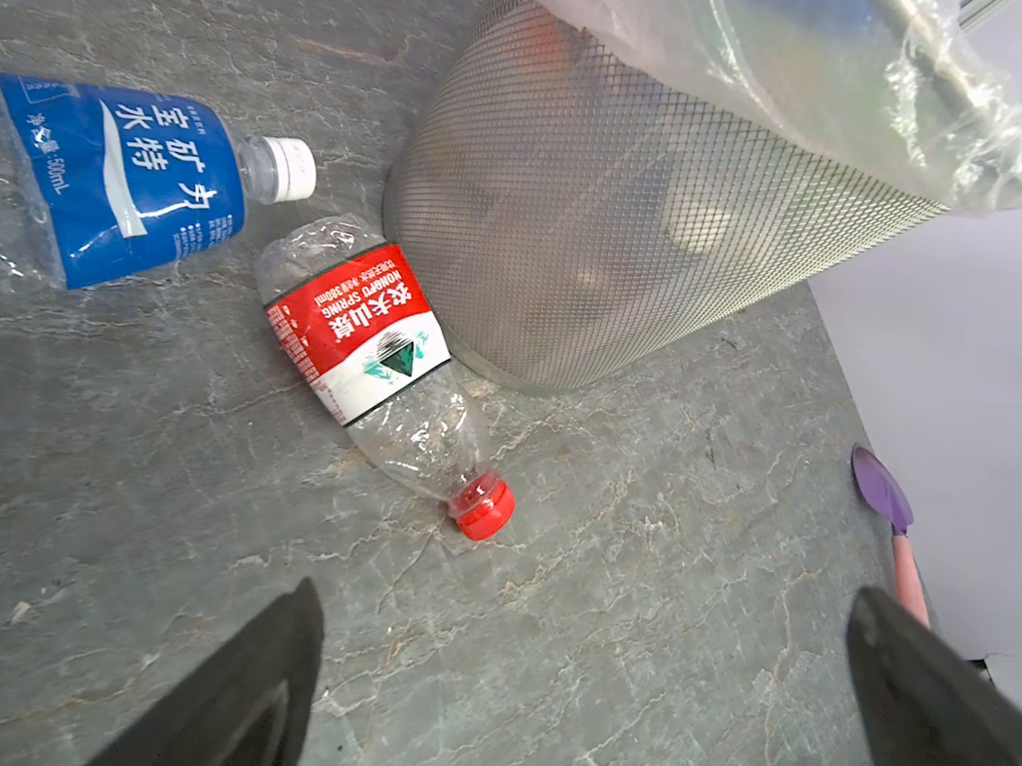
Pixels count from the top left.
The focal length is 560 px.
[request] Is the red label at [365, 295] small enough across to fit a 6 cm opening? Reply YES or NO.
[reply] YES
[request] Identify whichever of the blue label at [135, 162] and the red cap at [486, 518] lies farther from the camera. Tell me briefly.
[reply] It would be the red cap.
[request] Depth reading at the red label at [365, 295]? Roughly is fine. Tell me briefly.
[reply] About 27 cm.
